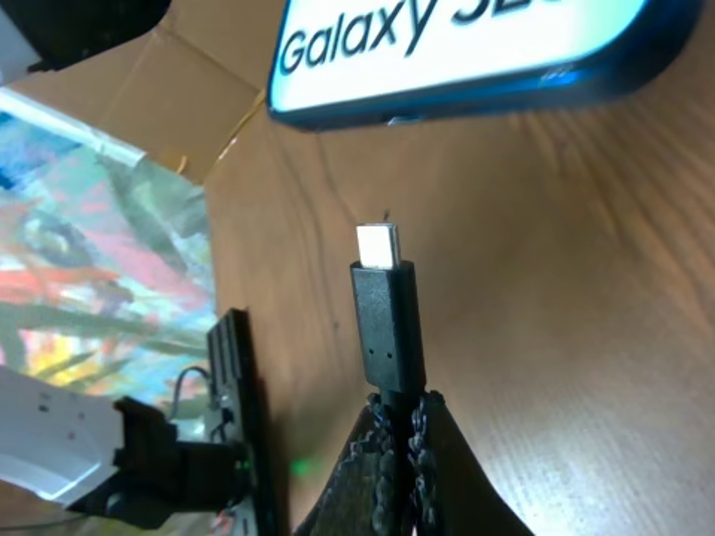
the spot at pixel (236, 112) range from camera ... 83cm.
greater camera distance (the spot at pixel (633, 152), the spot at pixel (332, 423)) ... The spot at pixel (332, 423).
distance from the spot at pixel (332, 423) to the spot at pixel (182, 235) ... 67cm.
